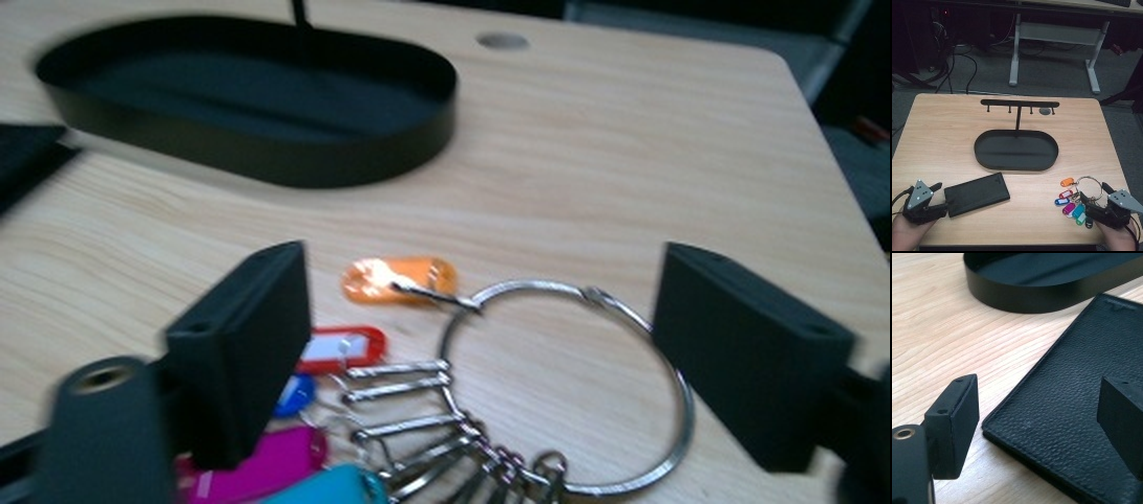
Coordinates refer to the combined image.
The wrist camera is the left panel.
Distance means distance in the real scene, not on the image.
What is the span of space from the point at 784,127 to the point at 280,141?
1.099ft

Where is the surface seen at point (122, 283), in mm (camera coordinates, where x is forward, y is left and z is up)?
(194, 138, -13)

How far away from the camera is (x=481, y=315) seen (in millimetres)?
185

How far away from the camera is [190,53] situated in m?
0.381

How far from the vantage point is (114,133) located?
27.3 cm

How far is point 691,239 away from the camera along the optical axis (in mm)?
225

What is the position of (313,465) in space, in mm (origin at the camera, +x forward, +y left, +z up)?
(135, 39, -63)

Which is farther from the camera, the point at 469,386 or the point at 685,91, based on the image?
the point at 685,91

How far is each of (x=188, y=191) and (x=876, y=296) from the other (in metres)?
0.334

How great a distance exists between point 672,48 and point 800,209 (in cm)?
24.8

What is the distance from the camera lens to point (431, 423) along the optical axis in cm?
14.7

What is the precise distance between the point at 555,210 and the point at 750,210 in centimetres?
10.7

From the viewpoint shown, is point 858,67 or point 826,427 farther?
point 858,67

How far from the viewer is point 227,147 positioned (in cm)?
24.3

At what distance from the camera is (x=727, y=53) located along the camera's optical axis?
1.397ft

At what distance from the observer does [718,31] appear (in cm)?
141.3

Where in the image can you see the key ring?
(567,383)

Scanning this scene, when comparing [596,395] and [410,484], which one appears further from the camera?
[596,395]
